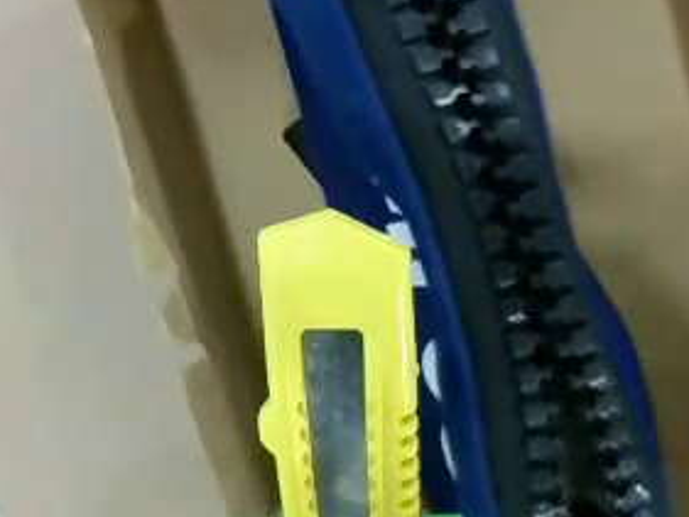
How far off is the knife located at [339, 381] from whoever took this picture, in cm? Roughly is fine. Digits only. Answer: 13
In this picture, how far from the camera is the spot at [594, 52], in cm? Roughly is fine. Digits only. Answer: 30
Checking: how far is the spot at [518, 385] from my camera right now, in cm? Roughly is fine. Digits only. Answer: 19
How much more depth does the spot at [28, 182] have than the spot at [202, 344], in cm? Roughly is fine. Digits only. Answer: 7
